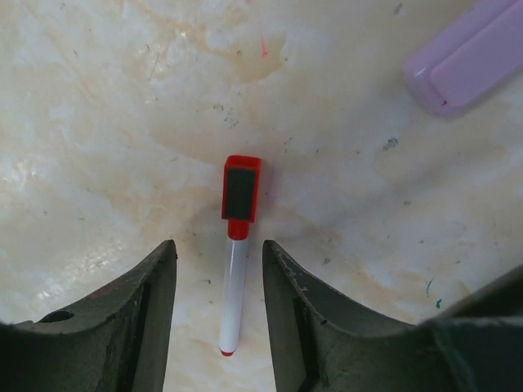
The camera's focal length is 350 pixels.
Does the extended centerline of the gripper come within 0.05 m of the small red pen cap at (x=242, y=167)? Answer yes or no. Answer: yes
Does the extended centerline of the gripper come within 0.048 m of the lilac highlighter at (x=507, y=30)? Answer yes or no. Answer: no
how much further forward from the jaw tips to the small red pen cap at (x=242, y=167)
Tell me briefly. Answer: 0.012 m in the pointing direction.
Robot, how far forward along the tool axis is the lilac highlighter at (x=507, y=30) from your fingertips? Tell me briefly. Answer: Approx. 0.015 m.
